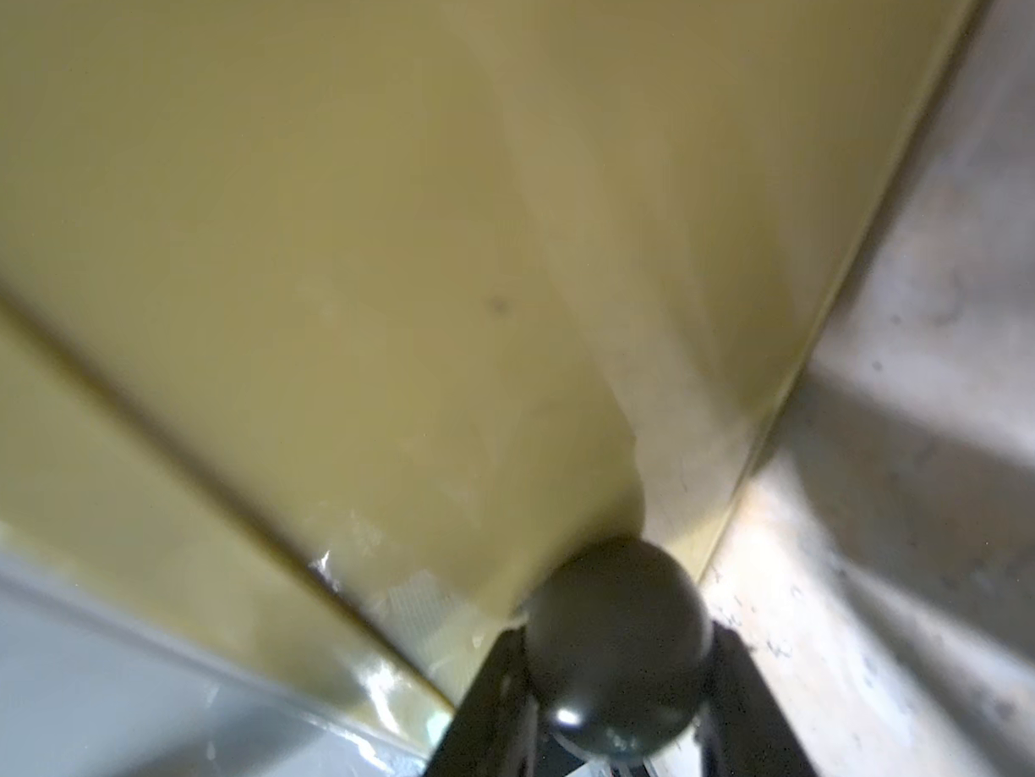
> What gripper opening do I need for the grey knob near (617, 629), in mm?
26 mm.
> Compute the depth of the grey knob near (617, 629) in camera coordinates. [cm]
7.7 cm.
